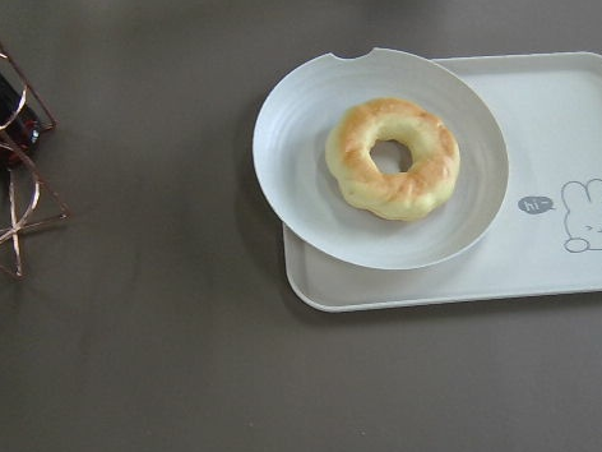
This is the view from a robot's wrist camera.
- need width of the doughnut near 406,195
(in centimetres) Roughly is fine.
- 10 cm, roughly.
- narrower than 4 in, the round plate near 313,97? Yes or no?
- no
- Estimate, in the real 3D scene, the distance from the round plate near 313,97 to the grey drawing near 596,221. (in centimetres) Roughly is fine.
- ~25 cm
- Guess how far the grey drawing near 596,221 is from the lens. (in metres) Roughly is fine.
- Somewhere near 0.47 m.
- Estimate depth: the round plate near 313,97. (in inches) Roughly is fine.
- Somewhere near 19 in.
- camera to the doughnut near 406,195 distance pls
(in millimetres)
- Approximately 431 mm.
